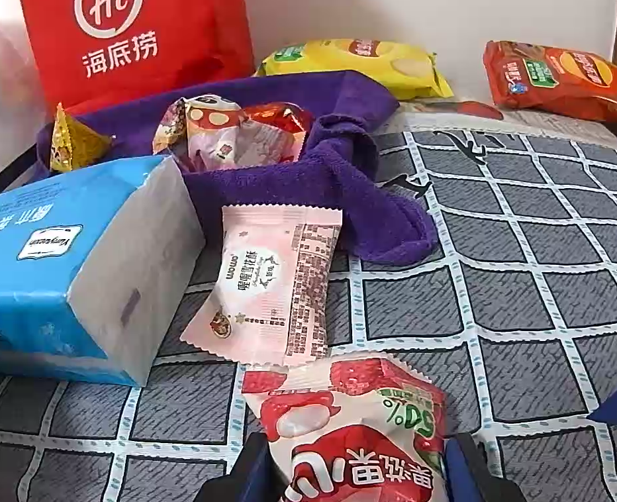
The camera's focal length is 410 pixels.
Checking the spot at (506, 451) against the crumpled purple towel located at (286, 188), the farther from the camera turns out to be the crumpled purple towel located at (286, 188).
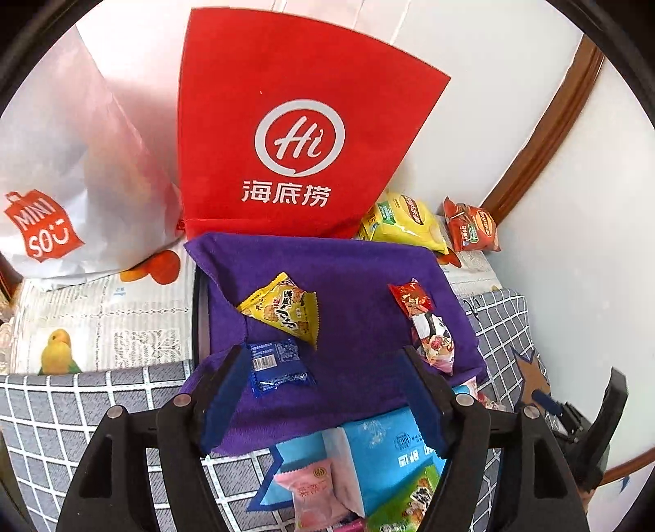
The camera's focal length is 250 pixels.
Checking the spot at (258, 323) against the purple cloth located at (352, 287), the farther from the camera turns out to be the purple cloth located at (352, 287).
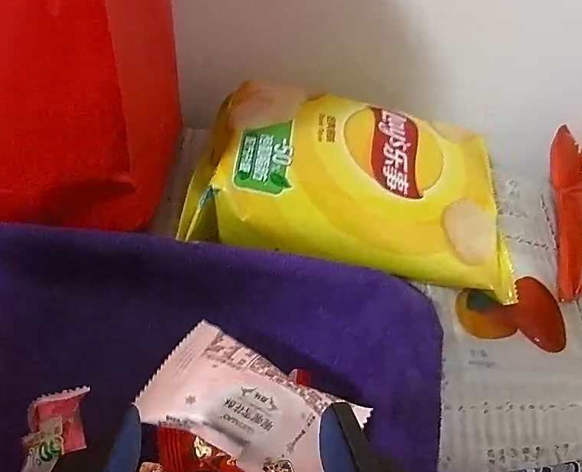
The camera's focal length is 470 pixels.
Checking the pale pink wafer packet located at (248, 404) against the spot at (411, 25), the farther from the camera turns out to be the spot at (411, 25).
